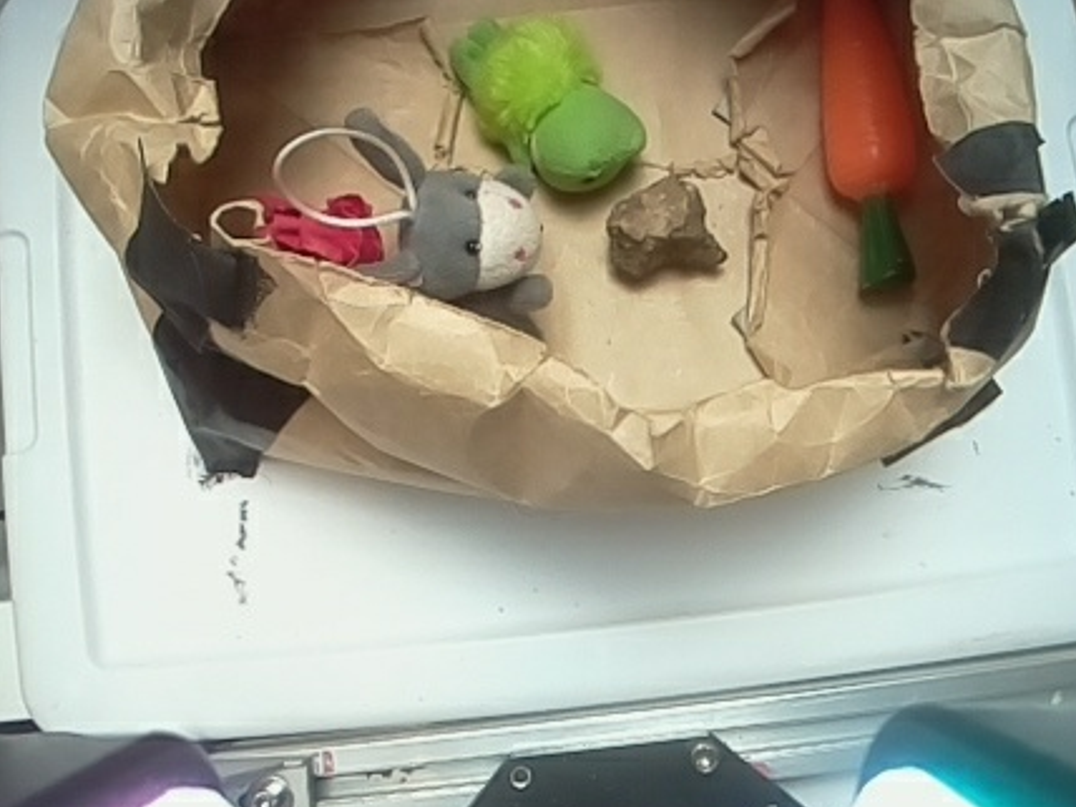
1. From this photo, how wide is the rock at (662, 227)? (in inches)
I'd estimate 1.4 in.
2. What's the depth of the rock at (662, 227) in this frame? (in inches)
That's 10.8 in.
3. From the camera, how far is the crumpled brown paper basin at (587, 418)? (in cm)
Close to 17.4 cm.
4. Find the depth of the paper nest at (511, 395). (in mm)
177 mm from the camera.
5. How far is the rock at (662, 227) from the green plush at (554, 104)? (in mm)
~58 mm
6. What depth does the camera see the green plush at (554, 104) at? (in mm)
Maybe 281 mm.
